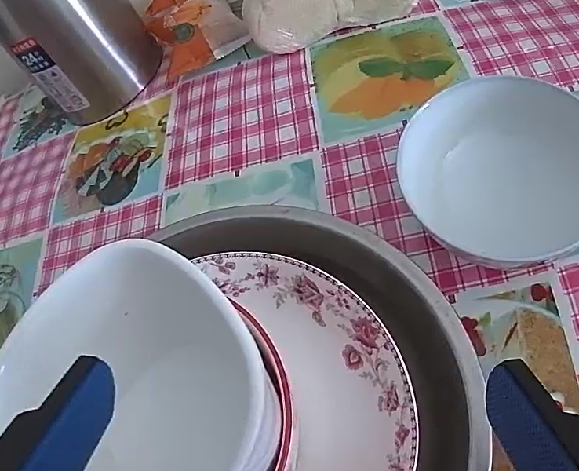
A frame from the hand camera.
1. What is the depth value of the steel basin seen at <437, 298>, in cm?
19.6 cm
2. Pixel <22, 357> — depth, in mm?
164 mm
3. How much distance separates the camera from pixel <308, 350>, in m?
0.229 m
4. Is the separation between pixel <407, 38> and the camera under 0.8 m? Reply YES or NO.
YES
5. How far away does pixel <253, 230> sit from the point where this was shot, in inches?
9.7 in
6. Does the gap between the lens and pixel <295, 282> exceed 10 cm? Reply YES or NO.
YES
